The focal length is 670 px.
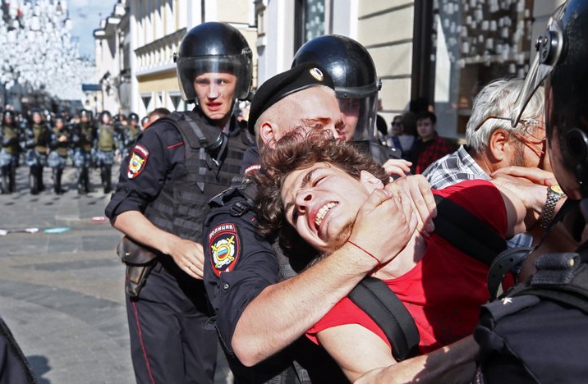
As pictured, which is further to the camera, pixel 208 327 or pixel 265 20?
pixel 265 20

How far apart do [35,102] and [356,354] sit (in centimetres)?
5128

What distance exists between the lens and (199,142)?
302cm

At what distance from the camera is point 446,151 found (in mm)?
6122

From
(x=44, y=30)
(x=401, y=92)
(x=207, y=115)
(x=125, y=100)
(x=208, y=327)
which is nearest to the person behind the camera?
(x=208, y=327)

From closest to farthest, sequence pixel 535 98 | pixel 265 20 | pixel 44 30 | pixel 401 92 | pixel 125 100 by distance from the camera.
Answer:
1. pixel 535 98
2. pixel 401 92
3. pixel 265 20
4. pixel 44 30
5. pixel 125 100

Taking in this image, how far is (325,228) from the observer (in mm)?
1419

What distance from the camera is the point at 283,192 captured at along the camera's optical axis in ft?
5.14

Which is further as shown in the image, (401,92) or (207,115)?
(401,92)

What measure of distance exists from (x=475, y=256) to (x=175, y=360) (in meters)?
1.82

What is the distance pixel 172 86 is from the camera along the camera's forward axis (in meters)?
23.5

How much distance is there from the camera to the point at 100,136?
15844 millimetres

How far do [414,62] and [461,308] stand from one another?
243 inches

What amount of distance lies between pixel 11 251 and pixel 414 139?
498 cm

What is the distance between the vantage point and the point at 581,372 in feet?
2.62

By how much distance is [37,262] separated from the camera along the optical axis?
756 cm

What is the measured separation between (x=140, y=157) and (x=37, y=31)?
1757 cm

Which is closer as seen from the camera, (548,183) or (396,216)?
(396,216)

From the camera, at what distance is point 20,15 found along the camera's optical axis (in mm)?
19178

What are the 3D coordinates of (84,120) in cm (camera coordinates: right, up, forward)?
(-499, 171, 1618)

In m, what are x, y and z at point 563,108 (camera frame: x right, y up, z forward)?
(0.41, 0.13, 1.02)

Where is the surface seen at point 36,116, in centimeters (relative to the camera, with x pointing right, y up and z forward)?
(-577, 170, 1520)

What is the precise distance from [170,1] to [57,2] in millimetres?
6940
